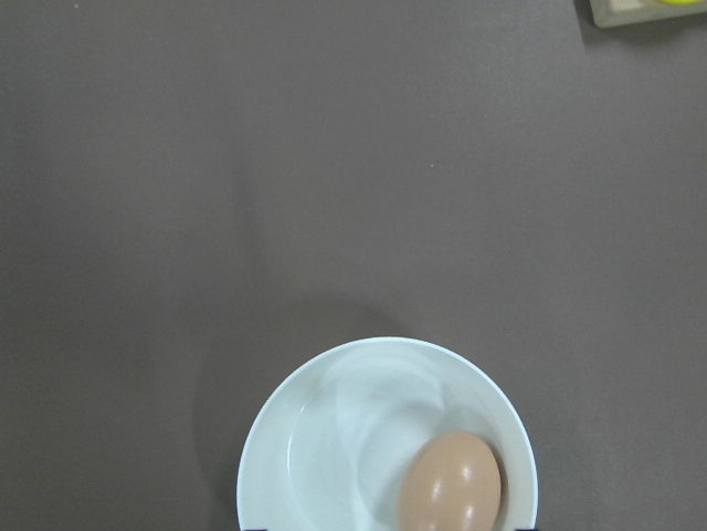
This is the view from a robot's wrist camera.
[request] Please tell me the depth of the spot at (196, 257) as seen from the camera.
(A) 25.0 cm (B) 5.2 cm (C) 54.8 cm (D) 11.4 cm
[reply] A
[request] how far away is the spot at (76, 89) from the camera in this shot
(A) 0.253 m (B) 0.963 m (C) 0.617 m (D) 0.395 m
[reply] A
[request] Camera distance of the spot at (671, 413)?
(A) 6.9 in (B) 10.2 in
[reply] B
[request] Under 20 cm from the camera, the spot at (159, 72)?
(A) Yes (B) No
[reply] B
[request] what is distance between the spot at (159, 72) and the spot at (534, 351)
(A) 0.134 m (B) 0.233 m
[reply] B
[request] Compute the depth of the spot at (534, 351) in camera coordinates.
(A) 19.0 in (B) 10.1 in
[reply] B
